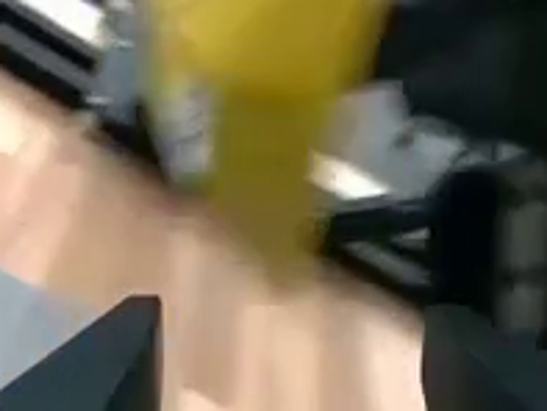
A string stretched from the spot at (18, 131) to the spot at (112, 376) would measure 0.505 m.
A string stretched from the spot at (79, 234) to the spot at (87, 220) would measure 0.018 m.
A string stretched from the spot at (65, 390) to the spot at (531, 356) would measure 0.045 m.
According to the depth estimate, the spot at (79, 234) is 0.519 m from the camera.
